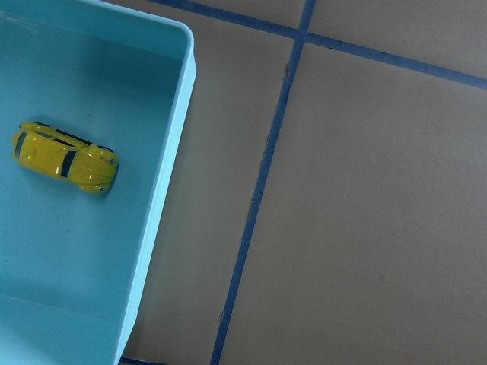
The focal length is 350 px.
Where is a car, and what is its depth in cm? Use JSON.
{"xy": [46, 150], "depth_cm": 34.2}
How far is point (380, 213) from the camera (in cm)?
39.1
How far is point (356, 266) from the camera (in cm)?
39.8
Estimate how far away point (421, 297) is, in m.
0.40
